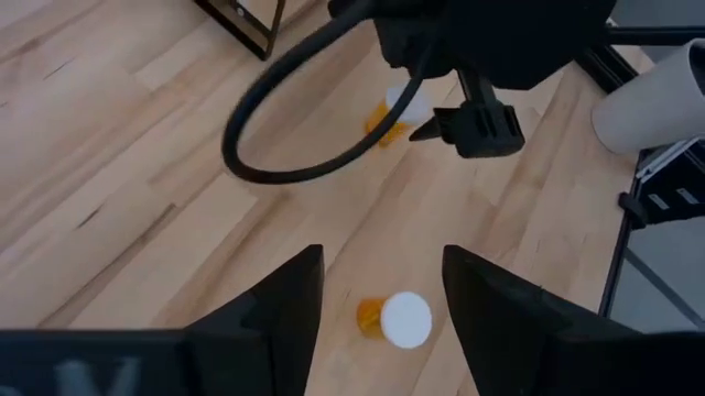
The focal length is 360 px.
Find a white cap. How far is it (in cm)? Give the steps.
Position in the image: (408, 319)
Opposite edges: (405, 292), (405, 348)
Size in pixels = 348 - 292 = 56 px
True size ≈ 4.4 cm
Distance = focal length × true size / size in pixels = 360 × 4.4 / 56 = 28.3 cm
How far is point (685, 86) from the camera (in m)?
0.454
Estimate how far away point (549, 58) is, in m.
0.163
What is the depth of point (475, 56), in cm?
18.1
